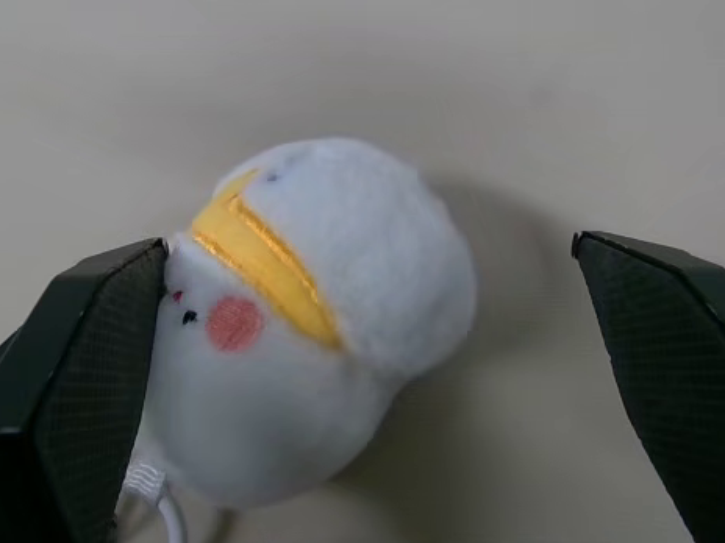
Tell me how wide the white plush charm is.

Approximately 1.7 inches

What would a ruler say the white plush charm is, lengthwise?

Approximately 2.5 inches

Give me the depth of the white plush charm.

Approximately 3.7 inches

